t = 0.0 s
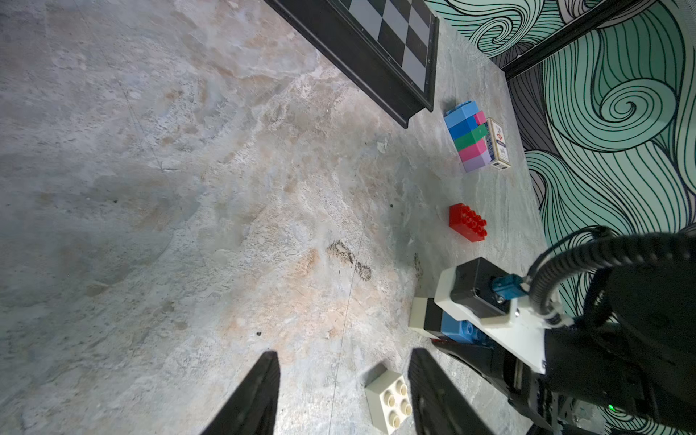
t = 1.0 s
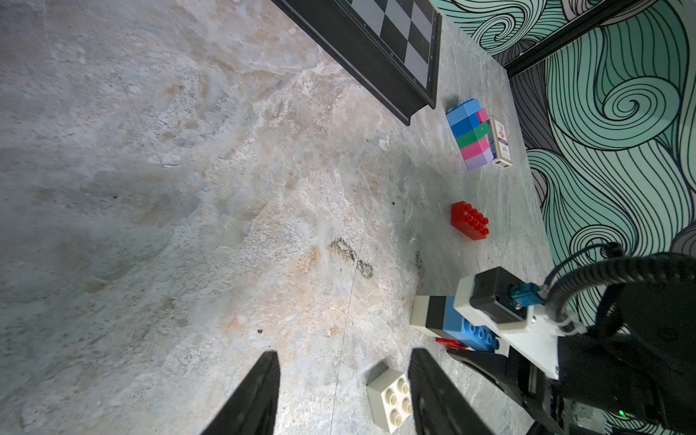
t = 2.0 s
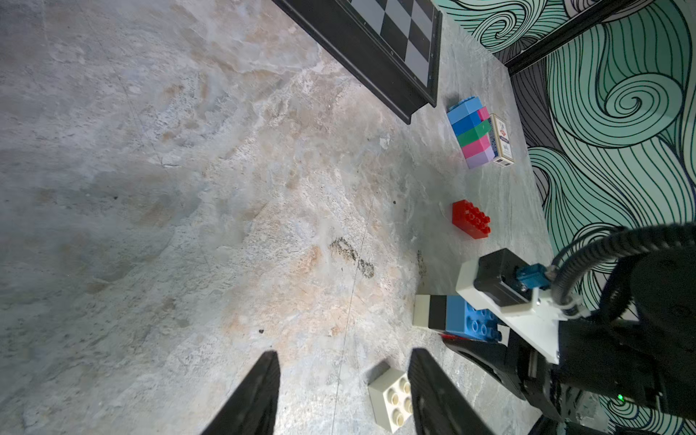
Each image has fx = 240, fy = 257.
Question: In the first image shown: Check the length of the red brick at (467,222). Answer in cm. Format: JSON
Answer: {"estimate_cm": 7.2}

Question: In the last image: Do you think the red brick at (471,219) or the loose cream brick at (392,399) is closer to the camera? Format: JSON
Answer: {"estimate": "loose cream brick"}

